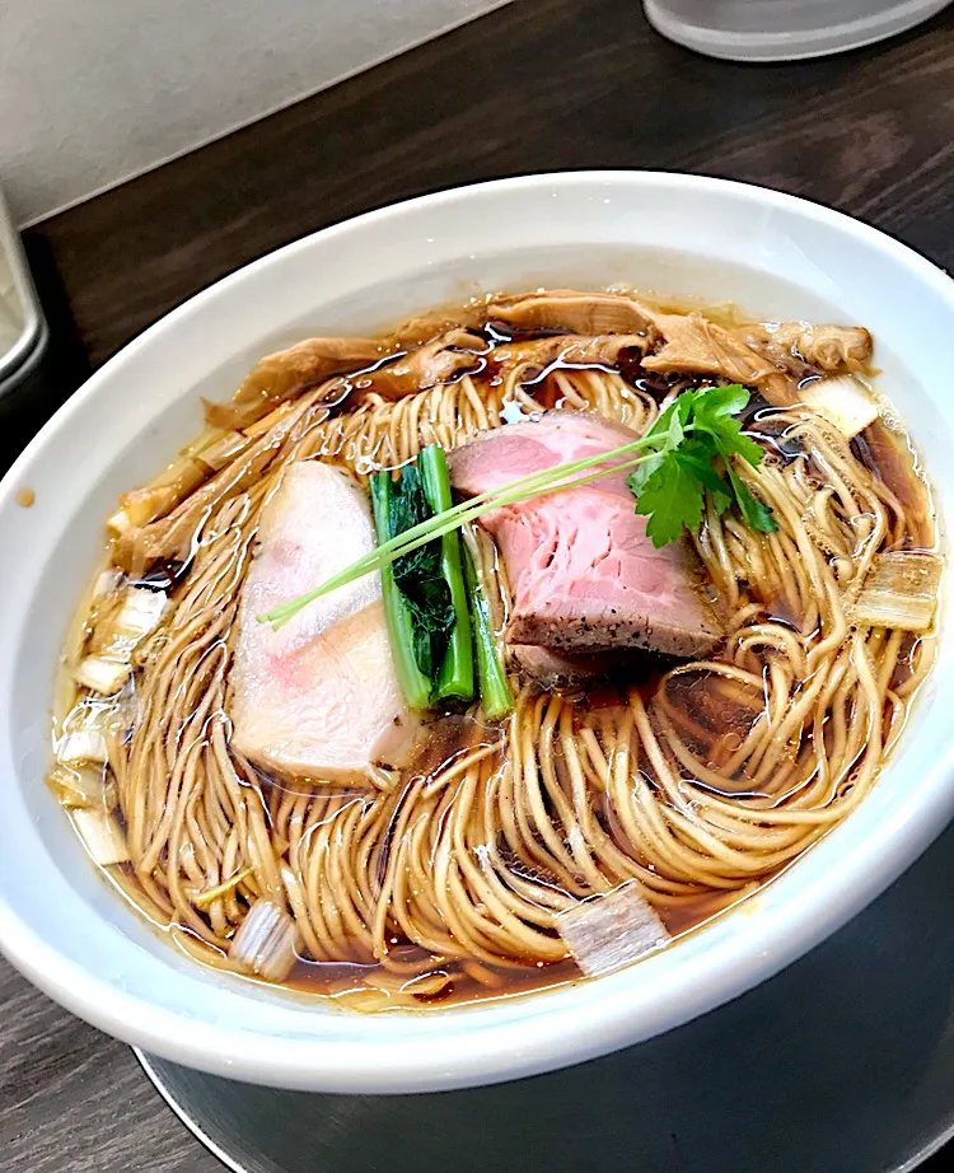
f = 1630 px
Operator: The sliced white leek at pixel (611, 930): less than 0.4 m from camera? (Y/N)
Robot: Y.
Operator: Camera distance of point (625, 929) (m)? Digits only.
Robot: 0.285
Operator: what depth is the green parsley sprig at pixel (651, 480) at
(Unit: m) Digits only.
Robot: 0.311
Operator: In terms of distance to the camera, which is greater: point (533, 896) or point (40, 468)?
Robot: point (40, 468)
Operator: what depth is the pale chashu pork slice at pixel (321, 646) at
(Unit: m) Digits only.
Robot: 0.325
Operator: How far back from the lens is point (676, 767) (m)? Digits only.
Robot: 0.303
